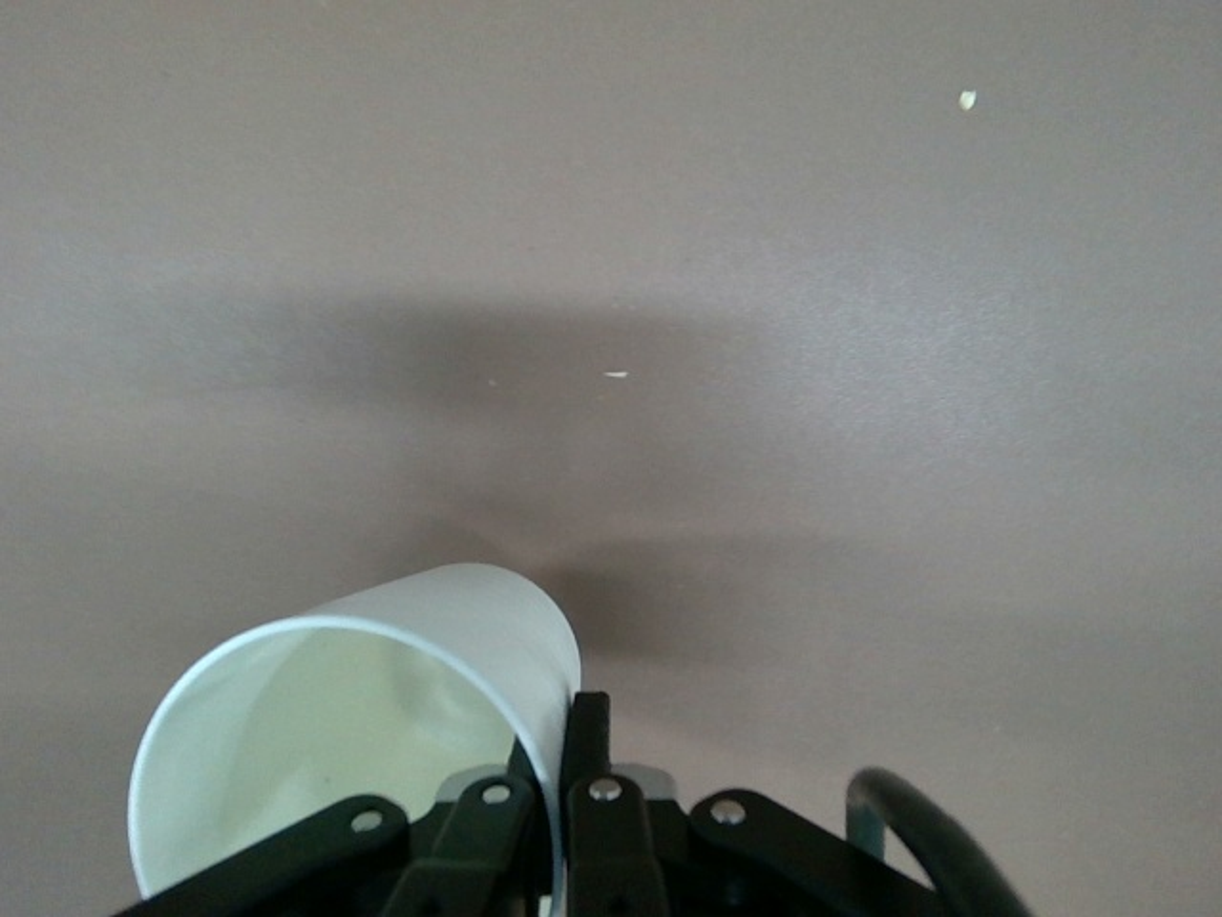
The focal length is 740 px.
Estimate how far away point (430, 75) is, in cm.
21.9
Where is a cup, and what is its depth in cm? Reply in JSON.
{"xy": [409, 682], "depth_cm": 20.4}
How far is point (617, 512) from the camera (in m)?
0.23
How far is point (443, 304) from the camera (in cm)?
22.7
